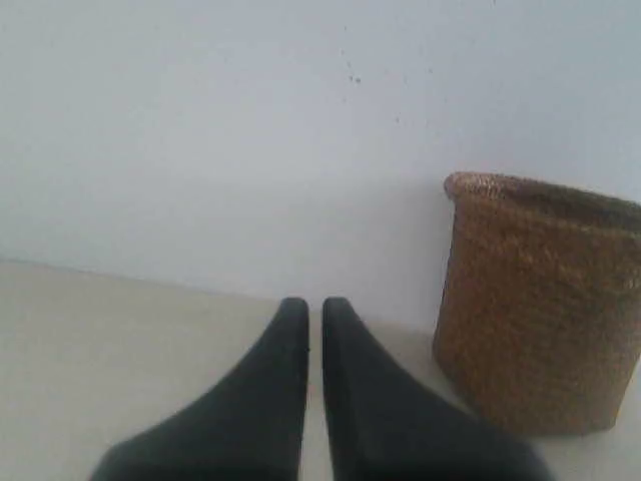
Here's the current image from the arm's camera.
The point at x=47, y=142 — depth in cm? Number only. 63
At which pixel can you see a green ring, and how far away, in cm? Not in view
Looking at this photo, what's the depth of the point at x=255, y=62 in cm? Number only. 59
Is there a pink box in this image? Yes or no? No
